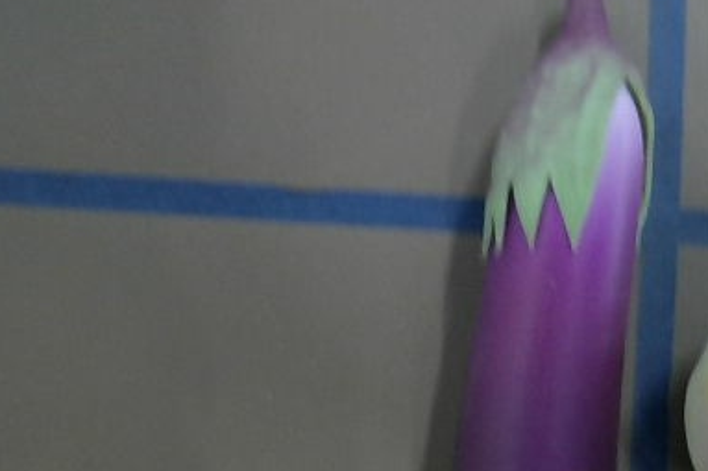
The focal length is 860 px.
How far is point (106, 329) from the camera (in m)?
0.224
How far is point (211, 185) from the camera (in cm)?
22.6
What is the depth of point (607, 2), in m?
0.232
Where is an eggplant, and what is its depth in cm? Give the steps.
Pixel: (549, 466)
Endpoints: (469, 382), (624, 387)
Apparent span = sqrt((624 - 469)^2 + (387 - 382)^2) = 155 px
Physical span ≈ 3.7 cm
Depth = focal length * physical span / apparent span = 860 * 3.7 / 155 = 20.5 cm
